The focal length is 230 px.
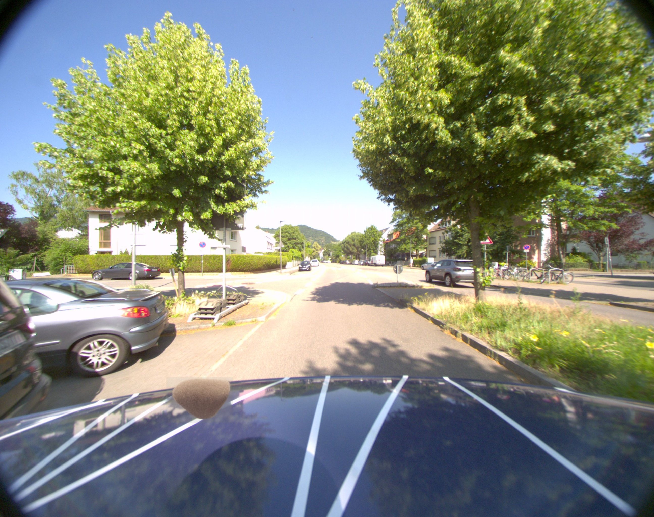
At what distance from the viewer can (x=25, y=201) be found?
34602 millimetres

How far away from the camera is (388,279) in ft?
60.2

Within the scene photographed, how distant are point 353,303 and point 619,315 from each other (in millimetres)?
8311

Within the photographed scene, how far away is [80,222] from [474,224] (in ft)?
178

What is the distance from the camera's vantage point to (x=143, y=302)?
13.4 ft

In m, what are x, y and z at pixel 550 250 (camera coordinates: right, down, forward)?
(32.16, -1.49, 33.20)

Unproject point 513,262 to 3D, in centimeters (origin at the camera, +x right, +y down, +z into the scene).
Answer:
(2613, 20, 3241)

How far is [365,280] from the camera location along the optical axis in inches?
703

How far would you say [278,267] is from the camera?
105ft

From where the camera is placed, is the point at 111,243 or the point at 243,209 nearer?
the point at 243,209

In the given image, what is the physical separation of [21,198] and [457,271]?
56.8 m

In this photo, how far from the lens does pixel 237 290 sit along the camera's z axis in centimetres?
1288

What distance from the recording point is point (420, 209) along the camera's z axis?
6254mm

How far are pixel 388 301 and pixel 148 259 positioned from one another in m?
21.3

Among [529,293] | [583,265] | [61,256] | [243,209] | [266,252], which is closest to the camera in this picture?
[243,209]

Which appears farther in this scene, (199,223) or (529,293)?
(529,293)

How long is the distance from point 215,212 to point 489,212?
22.3 ft

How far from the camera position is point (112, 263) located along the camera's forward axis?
2018cm

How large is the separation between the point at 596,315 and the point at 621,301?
410 cm

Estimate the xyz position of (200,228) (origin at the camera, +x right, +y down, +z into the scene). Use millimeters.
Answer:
(-3585, -903, 6442)

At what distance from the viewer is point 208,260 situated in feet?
66.8

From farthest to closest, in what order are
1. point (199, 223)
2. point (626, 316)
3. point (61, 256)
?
point (61, 256) > point (626, 316) > point (199, 223)

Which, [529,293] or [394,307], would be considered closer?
[394,307]
